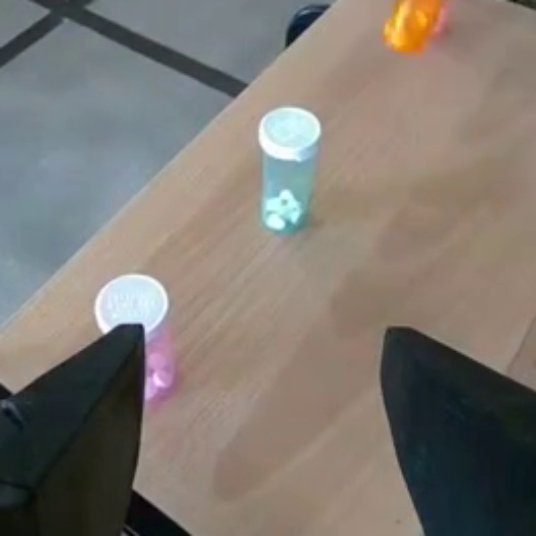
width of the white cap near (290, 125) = 2.5 centimetres
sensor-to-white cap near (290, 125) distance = 28.9 centimetres
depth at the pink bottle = 23.7 centimetres
